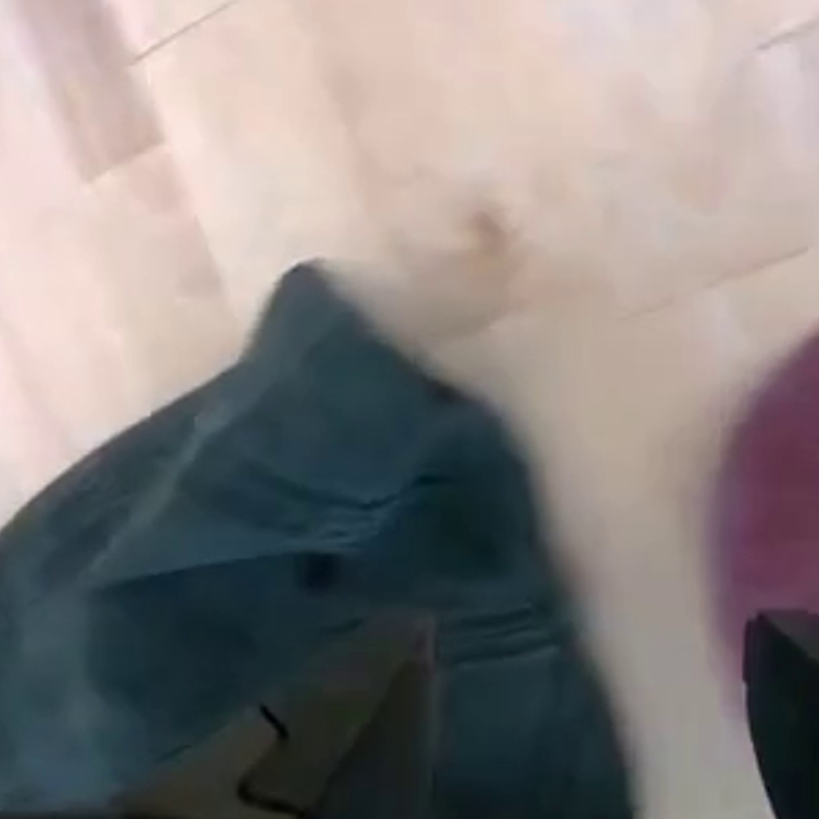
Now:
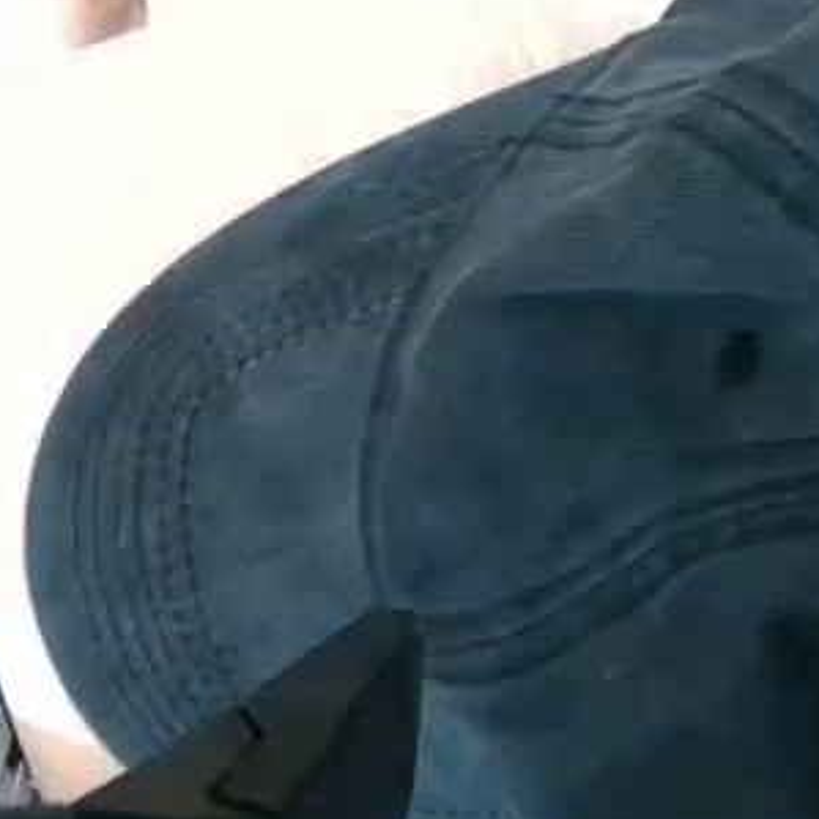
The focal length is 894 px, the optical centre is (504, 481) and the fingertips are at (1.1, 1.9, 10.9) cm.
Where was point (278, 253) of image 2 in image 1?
[45, 530]
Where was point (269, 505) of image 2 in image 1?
[45, 704]
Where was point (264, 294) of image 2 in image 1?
[38, 560]
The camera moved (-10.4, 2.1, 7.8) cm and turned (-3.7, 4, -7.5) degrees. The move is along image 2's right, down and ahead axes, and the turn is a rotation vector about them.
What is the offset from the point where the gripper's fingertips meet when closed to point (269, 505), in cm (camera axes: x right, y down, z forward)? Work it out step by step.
Match in image 1: (45, 704)
Lens distortion: small
With the camera's turn undone = (45, 704) rotated by (3.7, -4, 7.5) degrees = (-53, 584)
Disparity in x = -53 - 269 = -322 px
Pixels from centre = -53 - 504 = -557 px
Depth = (focal length · move right - pixels from centre · move ahead) / disparity = (894 · (-10.4) - (-557) · 7.8) / (-322) = (-9297.6 - (-4344.6)) / (-322) = -4953 / (-322) = 15.4 cm
Right of the camera = (x - centre x) · depth / focal length = (269 - 504) · 15.4 / 894 = -4.0 cm
Down from the camera = (y - centre y) · depth / focal length = (505 - 481) · 15.4 / 894 = 0.4 cm
Offset = (right, down, depth) - fingertips = (-4.0, 0.4, 15.4) - (1.1, 1.9, 10.9) = (-5.1, -1.5, 4.5) cm
Would the fingertips close on that exact spot? no
